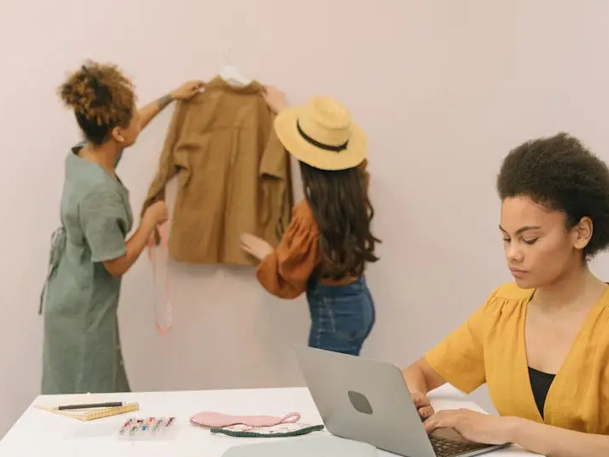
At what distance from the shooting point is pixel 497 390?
1577 millimetres

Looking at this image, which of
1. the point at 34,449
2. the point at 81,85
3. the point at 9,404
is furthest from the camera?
the point at 9,404

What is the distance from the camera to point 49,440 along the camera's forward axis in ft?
4.89

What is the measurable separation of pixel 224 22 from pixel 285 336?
3.66 feet

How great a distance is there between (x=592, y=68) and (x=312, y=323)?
1.38m

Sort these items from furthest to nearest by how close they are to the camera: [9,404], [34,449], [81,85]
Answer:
[9,404] → [81,85] → [34,449]

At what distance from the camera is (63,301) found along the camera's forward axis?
2.29 meters

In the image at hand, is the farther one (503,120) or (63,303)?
(503,120)

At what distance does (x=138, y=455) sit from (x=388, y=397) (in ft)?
1.55

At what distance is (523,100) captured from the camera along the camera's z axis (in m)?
2.77

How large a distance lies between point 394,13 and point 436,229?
0.78 m

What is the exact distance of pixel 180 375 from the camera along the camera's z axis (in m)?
2.75

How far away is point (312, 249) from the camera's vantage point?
7.63 feet

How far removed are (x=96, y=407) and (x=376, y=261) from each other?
1137 millimetres

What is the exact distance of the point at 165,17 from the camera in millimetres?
2620

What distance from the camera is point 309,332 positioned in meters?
2.66

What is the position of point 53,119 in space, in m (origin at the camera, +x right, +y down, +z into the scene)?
(-0.84, -0.37, 2.62)

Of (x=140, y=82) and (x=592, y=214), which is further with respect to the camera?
(x=140, y=82)

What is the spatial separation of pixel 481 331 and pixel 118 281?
122cm

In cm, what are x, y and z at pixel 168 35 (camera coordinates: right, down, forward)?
(-46, -65, 263)

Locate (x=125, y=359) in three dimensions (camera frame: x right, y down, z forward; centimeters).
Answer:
(-63, 46, 272)

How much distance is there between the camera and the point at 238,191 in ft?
8.67
